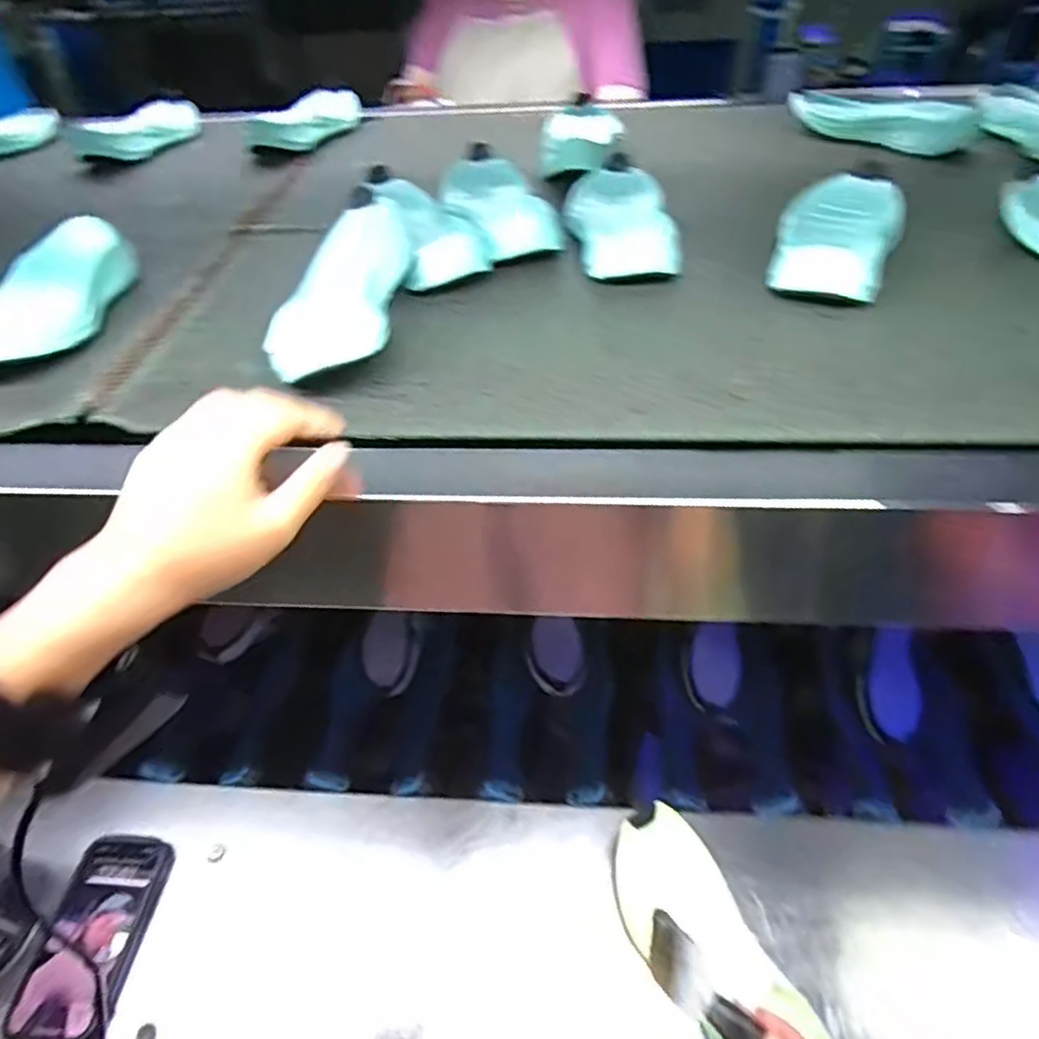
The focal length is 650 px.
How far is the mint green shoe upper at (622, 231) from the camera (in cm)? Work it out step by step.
Endpoints: (565, 225), (676, 225)
Physical size: about 9.4 cm
Size in the image = 676 - 565 = 111 px
Distance = focal length * physical size / size in the image = 650 * 9.4 / 111 = 55.0 cm
